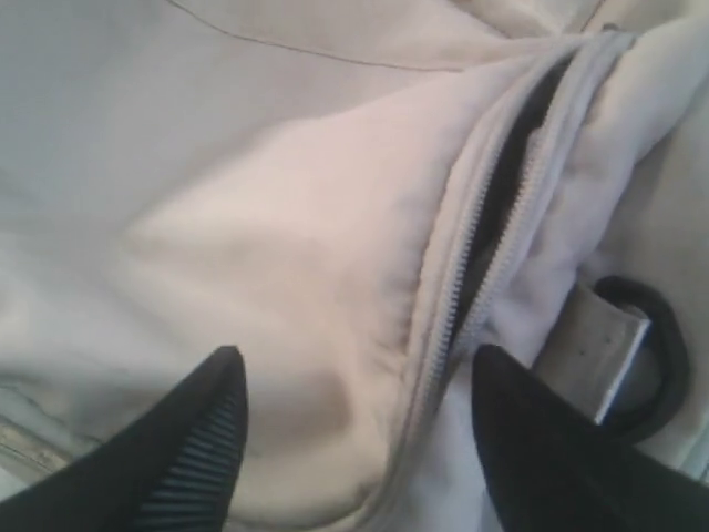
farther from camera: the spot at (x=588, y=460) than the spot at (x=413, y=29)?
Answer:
Nope
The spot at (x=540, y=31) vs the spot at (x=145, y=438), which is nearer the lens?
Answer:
It's the spot at (x=145, y=438).
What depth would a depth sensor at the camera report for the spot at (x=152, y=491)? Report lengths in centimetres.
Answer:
The depth is 6.9 cm.
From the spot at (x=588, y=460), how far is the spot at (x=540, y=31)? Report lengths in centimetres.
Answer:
Estimated: 17.8 cm.
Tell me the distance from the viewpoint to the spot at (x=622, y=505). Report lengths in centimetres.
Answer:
The camera is 6.3 cm from the spot at (x=622, y=505).
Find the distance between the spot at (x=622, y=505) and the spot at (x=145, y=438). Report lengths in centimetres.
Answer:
Looks like 6.3 cm.
